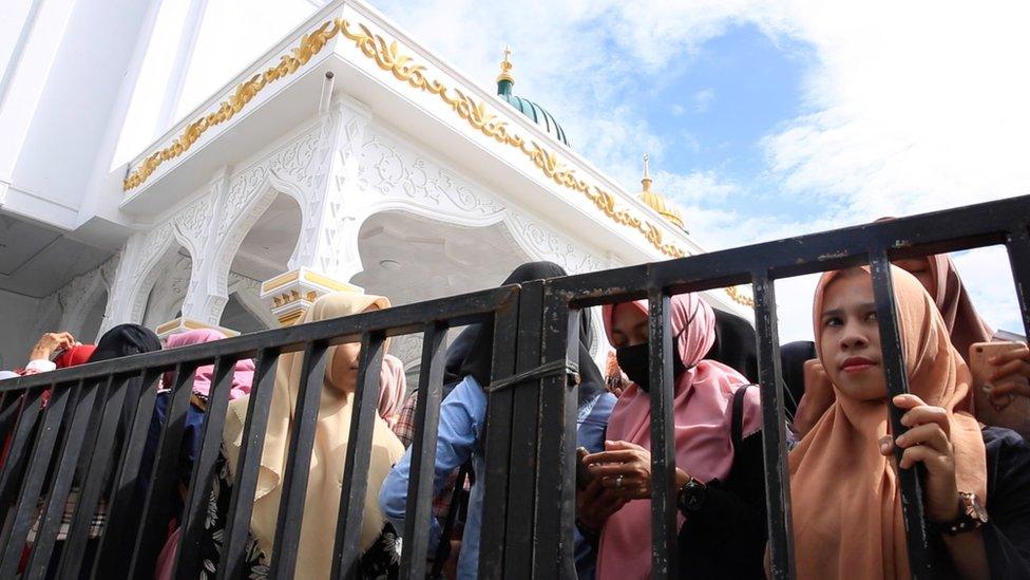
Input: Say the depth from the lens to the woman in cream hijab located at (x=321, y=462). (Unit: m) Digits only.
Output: 2.2
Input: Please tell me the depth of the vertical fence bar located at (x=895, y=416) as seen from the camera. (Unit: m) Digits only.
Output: 1.4
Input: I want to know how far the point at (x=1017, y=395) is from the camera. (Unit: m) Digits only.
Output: 1.7
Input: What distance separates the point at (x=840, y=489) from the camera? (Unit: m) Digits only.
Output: 1.7
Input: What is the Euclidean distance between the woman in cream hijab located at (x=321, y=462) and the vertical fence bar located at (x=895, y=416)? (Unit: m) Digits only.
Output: 1.4
